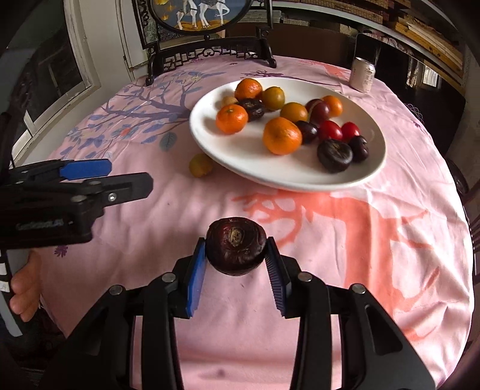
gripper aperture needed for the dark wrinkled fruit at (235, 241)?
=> 3.6 cm
